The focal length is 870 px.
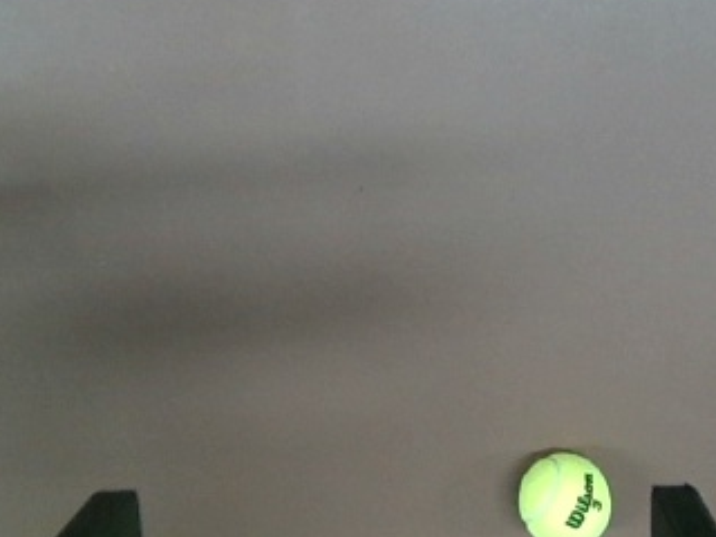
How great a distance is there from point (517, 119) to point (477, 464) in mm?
271

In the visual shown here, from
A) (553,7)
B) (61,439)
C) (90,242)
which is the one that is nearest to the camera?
(553,7)

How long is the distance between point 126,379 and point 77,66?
9.52 inches

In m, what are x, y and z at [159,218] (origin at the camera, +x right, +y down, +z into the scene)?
(-0.146, -0.039, 0.664)

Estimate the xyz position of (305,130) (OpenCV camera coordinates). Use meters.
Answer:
(-0.037, -0.100, 0.631)

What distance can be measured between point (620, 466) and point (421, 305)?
0.662ft

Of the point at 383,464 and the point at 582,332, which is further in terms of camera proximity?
the point at 383,464

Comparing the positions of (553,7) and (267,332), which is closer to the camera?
(553,7)

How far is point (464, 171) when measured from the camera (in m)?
0.62

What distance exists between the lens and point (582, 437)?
2.196 ft

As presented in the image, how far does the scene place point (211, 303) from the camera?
678 mm

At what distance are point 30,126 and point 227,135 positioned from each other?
0.15 metres

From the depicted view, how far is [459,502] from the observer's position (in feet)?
2.29

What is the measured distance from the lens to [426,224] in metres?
0.64

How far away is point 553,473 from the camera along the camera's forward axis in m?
0.64

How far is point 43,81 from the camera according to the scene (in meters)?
0.65

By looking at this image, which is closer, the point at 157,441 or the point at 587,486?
the point at 587,486

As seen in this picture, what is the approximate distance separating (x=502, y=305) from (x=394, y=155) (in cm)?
13.8

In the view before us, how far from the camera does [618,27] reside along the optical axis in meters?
0.58

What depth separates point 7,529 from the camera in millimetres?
755

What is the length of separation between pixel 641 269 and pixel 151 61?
388 mm

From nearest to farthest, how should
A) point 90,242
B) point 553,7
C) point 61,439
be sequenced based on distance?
point 553,7, point 90,242, point 61,439

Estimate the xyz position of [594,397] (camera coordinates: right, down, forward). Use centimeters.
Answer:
(18.1, 9.8, 65.9)
